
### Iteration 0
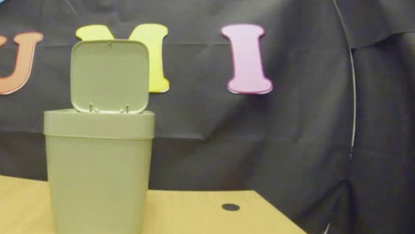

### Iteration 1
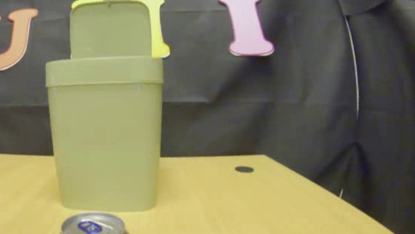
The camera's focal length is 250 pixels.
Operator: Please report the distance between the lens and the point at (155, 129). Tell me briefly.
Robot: It's 40.0 centimeters away.
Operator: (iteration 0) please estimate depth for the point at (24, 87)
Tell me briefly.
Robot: Estimated at 70.6 centimeters.
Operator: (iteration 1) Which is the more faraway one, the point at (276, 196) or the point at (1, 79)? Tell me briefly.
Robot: My answer is the point at (1, 79).
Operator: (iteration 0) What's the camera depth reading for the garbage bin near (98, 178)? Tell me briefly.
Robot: Its depth is about 37.4 centimeters.
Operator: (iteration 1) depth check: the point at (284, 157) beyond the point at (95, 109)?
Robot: Yes
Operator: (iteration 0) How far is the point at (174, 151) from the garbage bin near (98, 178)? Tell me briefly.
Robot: It's about 46.3 centimeters.
